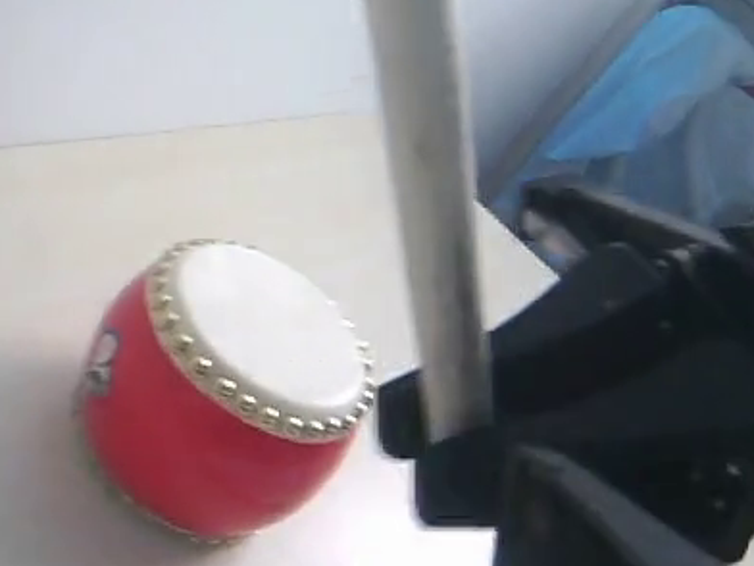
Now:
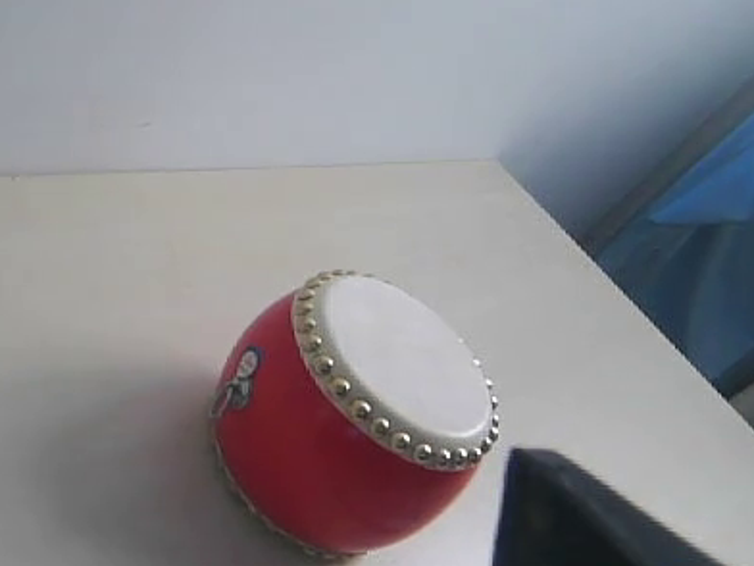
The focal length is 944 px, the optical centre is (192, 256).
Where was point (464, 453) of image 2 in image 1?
[337, 422]
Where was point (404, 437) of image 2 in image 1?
[271, 412]
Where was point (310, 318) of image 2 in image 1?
[165, 294]
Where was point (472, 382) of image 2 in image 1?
[342, 345]
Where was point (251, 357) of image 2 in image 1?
[109, 340]
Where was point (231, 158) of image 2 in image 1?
[99, 134]
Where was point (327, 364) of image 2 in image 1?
[185, 342]
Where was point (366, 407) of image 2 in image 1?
[229, 384]
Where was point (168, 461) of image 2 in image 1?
[36, 460]
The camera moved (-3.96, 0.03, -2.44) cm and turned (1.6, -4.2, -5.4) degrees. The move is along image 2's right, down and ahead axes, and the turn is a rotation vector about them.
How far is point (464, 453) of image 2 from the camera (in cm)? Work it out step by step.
Match in image 1: (337, 422)
Lens distortion: small
Without the rotation = (337, 422) rotated by (-1.6, 4.2, 5.4) degrees = (392, 468)
Shift in x = 392 − 464 = -72 px
Pixels from centre = 392 − 192 = 200 px
Depth = (focal length × move right − pixels from centre × move ahead) / shift = (944 × (-3.96) − 200 × (-2.44)) / (-72) = (-3738.24 − (-488)) / (-72) = -3250.24 / (-72) = 45.1 cm
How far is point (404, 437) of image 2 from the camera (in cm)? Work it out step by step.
Match in image 1: (271, 412)
Lens distortion: small
Without the rotation = (271, 412) rotated by (-1.6, 4.2, 5.4) degrees = (325, 451)
Shift in x = 325 − 404 = -79 px
Pixels from centre = 325 − 192 = 133 px
Depth = (focal length × move right − pixels from centre × move ahead) / shift = (944 × (-3.96) − 133 × (-2.44)) / (-79) = (-3738.24 − (-324.52)) / (-79) = -3413.72 / (-79) = 43.2 cm
